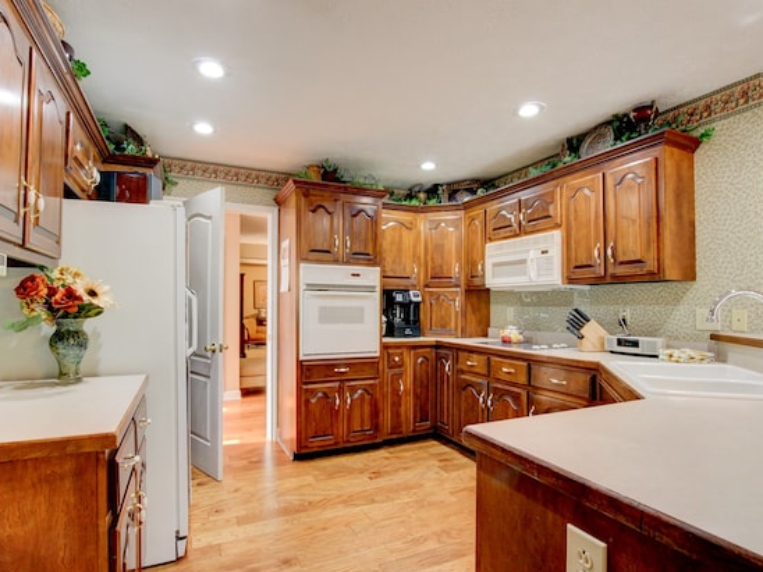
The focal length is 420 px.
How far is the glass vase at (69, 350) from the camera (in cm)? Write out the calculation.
Endpoints: (68, 318), (68, 382)
Actual size ≈ 24.6 cm
Size in the image = 382 - 318 = 64 px
Distance from the camera = focal length × actual size / size in the image = 420 × 24.6 / 64 = 161.4 cm
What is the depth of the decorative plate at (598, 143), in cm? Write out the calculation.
Endpoints: (578, 150), (614, 133)
Actual size ≈ 25.7 cm
Size in the image = √((614 - 578)² + (150 - 133)²) = 40 px
Distance from the camera = focal length × actual size / size in the image = 420 × 25.7 / 40 = 269.9 cm
